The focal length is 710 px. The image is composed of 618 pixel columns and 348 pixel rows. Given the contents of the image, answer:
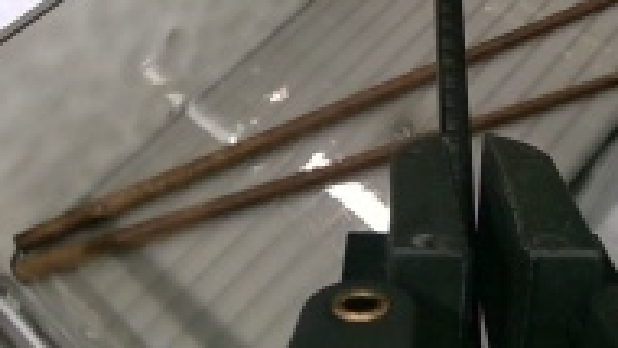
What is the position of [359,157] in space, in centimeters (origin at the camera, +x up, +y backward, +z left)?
(0.6, -25.3, -1.9)

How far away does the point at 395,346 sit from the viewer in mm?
64

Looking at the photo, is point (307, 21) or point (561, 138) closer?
point (561, 138)

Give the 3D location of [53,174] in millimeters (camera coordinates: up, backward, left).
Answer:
(0, -254, 86)

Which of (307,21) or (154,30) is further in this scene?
(307,21)

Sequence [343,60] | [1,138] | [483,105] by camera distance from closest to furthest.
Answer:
[1,138] < [483,105] < [343,60]

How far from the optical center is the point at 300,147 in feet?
0.855

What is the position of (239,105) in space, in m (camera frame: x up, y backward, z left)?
(0.027, -0.277, 0.026)

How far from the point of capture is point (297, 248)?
0.793 feet

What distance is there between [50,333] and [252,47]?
12.9cm

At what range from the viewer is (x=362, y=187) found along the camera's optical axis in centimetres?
24.9

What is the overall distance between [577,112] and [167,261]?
0.505 ft

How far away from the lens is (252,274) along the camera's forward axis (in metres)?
0.240

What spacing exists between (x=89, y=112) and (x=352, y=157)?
92 millimetres

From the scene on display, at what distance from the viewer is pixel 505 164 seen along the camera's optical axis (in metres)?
0.090

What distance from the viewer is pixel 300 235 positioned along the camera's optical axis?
244 mm

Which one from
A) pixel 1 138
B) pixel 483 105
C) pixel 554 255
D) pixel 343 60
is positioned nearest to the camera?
pixel 554 255

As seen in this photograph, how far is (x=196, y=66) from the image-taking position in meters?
0.274

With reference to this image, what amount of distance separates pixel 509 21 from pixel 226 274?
0.484 ft

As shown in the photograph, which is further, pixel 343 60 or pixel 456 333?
pixel 343 60

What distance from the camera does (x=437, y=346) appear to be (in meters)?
0.076

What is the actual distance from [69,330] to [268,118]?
9.9 centimetres
